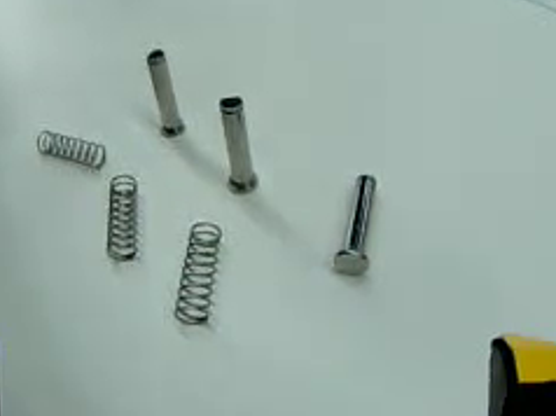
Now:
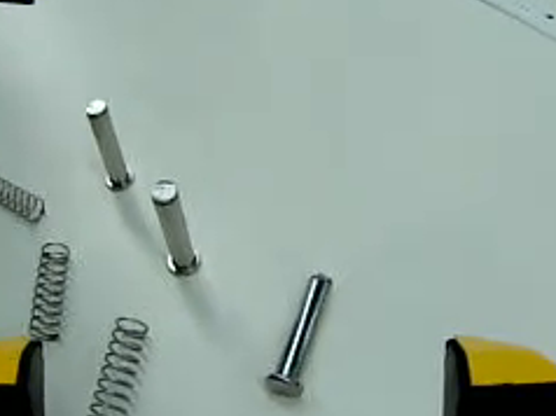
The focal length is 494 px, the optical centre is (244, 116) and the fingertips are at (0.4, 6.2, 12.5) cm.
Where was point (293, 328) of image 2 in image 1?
[350, 216]
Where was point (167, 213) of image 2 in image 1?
[232, 124]
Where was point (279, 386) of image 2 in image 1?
[347, 262]
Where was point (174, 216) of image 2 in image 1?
[237, 128]
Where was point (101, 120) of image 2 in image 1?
[158, 61]
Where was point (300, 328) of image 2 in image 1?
[358, 213]
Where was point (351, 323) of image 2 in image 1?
[396, 214]
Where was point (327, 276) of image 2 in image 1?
[371, 176]
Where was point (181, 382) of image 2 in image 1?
[253, 276]
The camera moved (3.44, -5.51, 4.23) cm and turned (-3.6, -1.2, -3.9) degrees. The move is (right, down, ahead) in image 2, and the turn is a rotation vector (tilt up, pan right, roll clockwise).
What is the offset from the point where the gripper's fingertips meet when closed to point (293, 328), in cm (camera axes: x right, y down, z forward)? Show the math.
Match in image 1: (350, 216)
Lens distortion: too large to triangulate
Depth by eye ≈ 20.9 cm
Right of the camera ≈ 2.2 cm
Down from the camera ≈ 9.6 cm
From the fingertips = (right, down, depth) - fingertips = (2.2, 9.6, 20.9) - (0.4, 6.2, 12.5) = (1.8, 3.4, 8.4) cm
Between the fingers? no
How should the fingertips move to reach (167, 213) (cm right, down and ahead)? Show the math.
Match in image 1: (232, 124)
Lens distortion: small
Corrected for the turn = (232, 124) rotated by (3.6, 1.2, 3.9) degrees = (243, 92)
Shift in y = 92 - 213 = -121 px
Pixels from centre = 92 - 116 = -24 px
Depth = (focal length × move down - pixels from centre × move ahead) / shift = (494 × (-5.51) - (-24) × 4.23) / (-121) = (-2721.94 - (-101.52)) / (-121) = -2620.42 / (-121) = 21.7 cm
Right of the camera ≈ -3.5 cm
Down from the camera ≈ 4.4 cm
From the fingertips = (right, down, depth) - fingertips = (-3.5, 4.4, 21.7) - (0.4, 6.2, 12.5) = (-3.9, -1.8, 9.2) cm
Between the fingers? no
